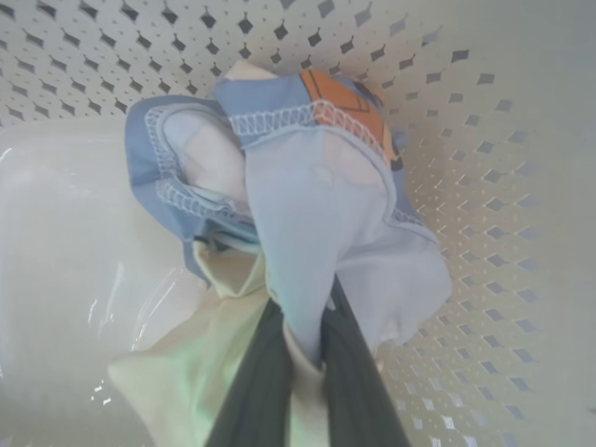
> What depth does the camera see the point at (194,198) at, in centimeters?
10.7 centimeters
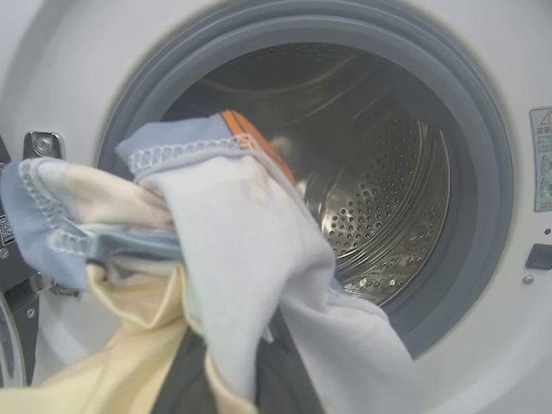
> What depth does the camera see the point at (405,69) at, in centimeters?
27.9 centimeters
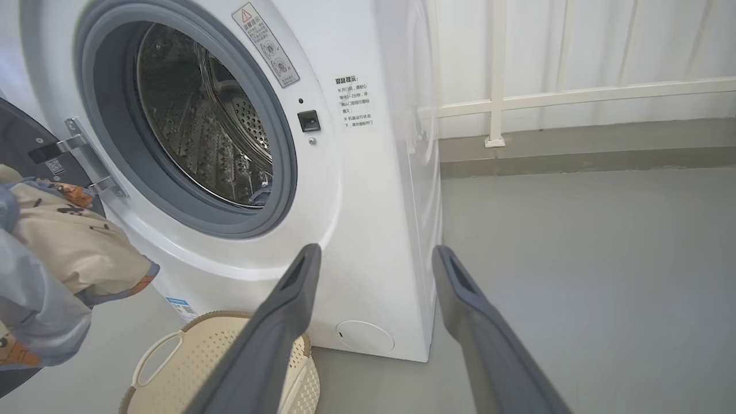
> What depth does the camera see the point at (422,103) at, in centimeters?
41.3 centimeters
